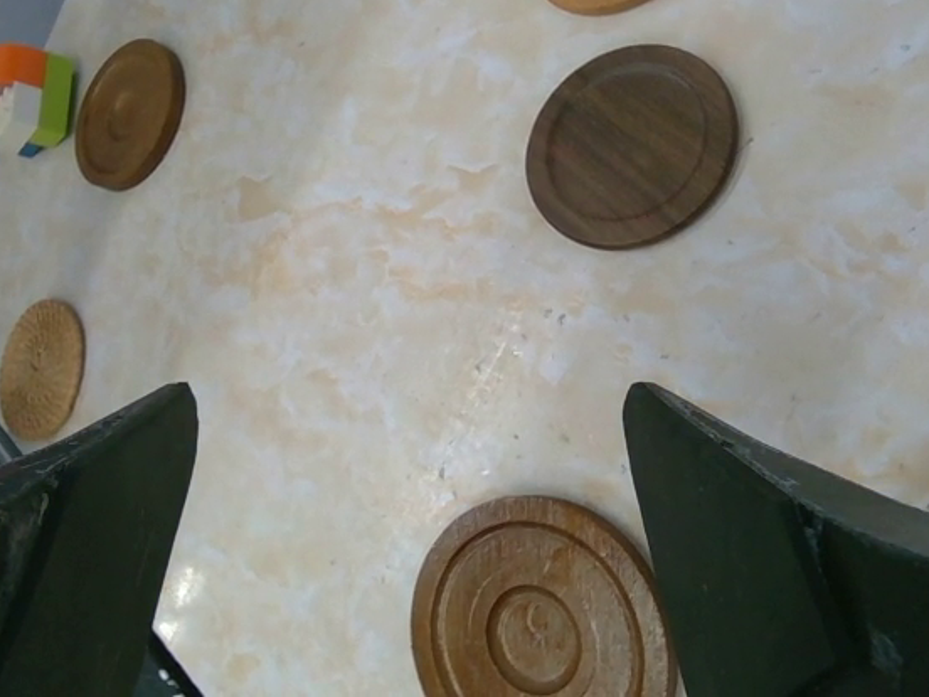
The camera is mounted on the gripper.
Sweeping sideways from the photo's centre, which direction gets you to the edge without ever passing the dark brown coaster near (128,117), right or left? right
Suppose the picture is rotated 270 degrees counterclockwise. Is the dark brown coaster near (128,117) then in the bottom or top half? top
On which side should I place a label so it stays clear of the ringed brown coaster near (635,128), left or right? left
